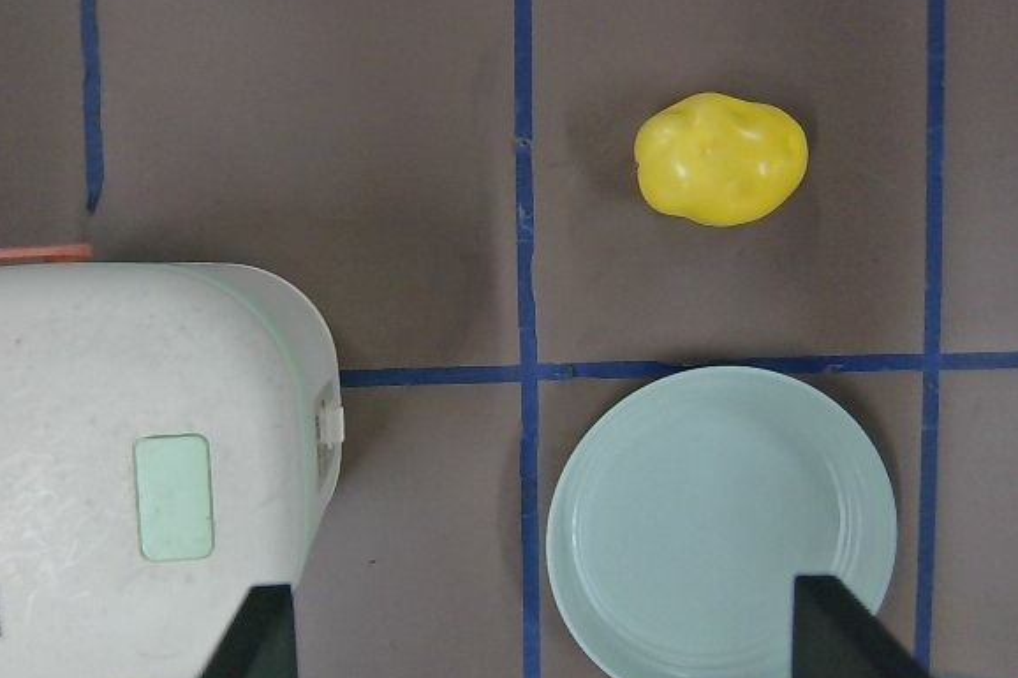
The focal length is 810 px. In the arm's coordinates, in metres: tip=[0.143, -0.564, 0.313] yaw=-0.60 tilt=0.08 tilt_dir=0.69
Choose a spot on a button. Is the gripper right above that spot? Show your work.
Button: at (175, 499)
Spot straight below the gripper: (488, 392)
Error right in the picture ≈ -0.117 m
Error up in the picture ≈ -0.013 m
Picture right, in the arm's axes = (cos(yaw), sin(yaw)) = (cos(-0.60), sin(-0.60)) = (0.825, -0.565)
Picture up, in the arm's axes = (-sin(yaw), cos(yaw)) = (0.565, 0.825)
Move = error right * picture right + error up * picture up = -0.117 * (0.825, -0.565) + (-0.013) * (0.565, 0.825) = (-0.104, 0.055) m
Goal = tip + move = (0.143, -0.564) + (-0.104, 0.055) = (0.039, -0.509) m
Length of the move = sqrt((-0.104)^2 + 0.055^2) = 0.118 m
Lined up (within 0.02 m)? 0.118 >= 0.02, so no
